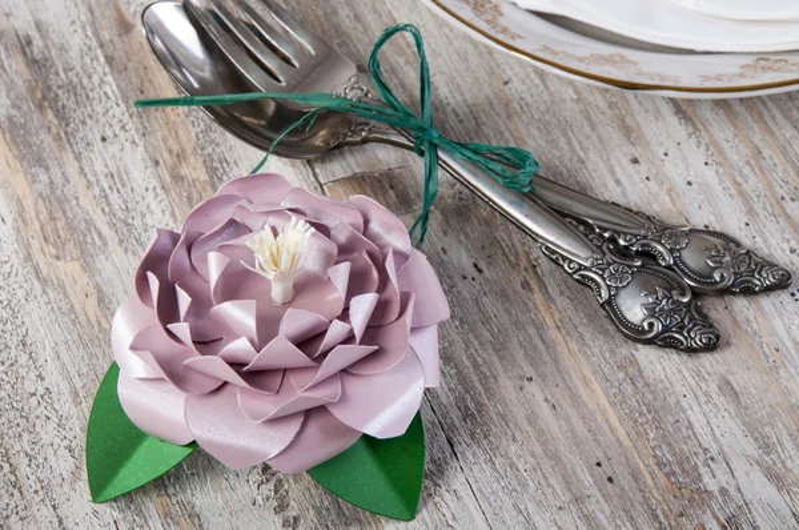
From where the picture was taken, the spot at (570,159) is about 40.7 centimetres away.
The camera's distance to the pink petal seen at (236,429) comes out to 31.1 centimetres.
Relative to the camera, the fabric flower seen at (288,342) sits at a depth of 30.0 centimetres.
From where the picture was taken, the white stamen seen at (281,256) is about 30.3 centimetres away.
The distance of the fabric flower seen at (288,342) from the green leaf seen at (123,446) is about 6.6 centimetres.
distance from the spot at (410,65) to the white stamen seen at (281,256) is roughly 14.3 centimetres
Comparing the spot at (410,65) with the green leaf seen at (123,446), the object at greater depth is the spot at (410,65).
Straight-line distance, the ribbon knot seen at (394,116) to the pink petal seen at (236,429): 12.0 centimetres.
